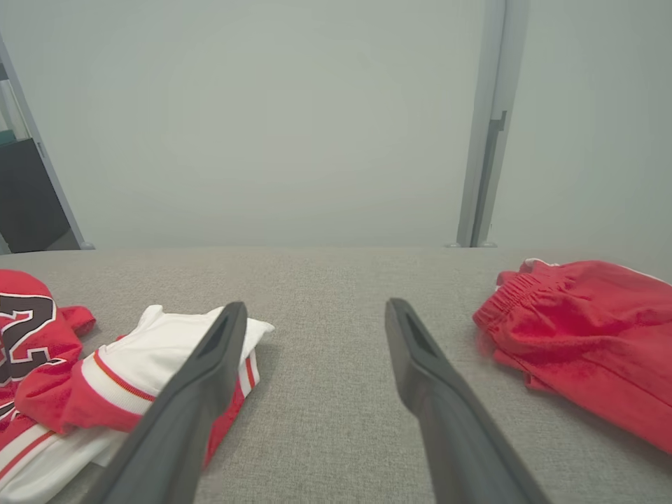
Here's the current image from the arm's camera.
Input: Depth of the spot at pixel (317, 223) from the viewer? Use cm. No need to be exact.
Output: approximately 80 cm
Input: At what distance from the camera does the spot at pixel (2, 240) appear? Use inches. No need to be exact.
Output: approximately 43 in
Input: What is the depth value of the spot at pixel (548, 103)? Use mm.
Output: approximately 659 mm
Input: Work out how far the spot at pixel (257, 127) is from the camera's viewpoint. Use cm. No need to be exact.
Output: approximately 71 cm
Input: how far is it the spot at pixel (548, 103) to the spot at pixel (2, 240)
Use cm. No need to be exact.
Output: approximately 162 cm
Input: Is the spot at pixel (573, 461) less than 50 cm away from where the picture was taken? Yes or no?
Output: yes
